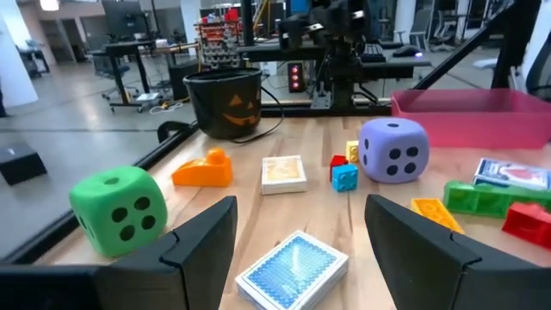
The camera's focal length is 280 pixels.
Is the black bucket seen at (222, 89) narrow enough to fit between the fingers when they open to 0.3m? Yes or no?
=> Yes
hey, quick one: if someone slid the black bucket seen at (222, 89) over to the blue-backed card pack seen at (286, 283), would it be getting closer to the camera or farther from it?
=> closer
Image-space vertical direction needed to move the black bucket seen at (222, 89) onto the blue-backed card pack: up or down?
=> down
